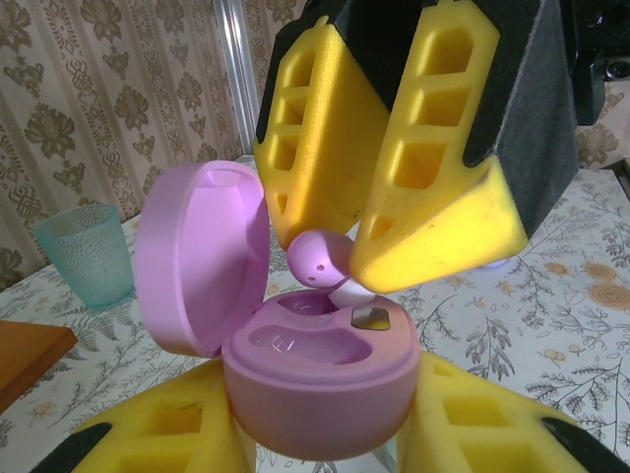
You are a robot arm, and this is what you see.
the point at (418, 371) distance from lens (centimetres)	7.2
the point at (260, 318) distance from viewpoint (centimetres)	8.2
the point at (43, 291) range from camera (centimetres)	46.2
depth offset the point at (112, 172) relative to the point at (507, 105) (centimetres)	54.4
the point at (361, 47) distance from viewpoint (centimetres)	10.9
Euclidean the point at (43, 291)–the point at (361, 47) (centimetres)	50.9
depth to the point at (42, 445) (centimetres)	27.7
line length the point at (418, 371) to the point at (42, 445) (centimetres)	32.6
